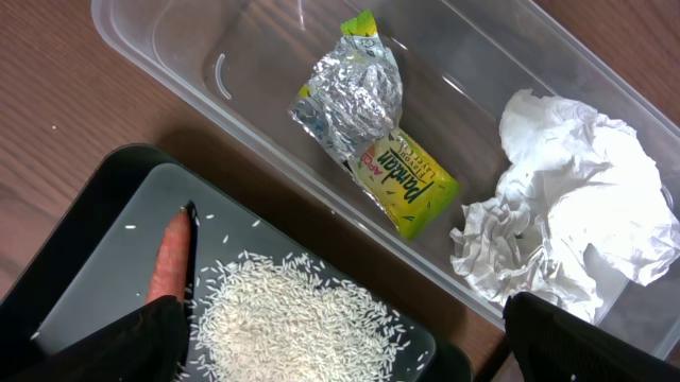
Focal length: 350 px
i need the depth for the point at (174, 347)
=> 9.0cm
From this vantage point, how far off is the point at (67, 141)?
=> 23.3cm
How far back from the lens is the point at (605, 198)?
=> 20.1cm
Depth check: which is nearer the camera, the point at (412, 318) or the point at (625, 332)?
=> The point at (625, 332)
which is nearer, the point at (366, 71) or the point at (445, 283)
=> The point at (366, 71)
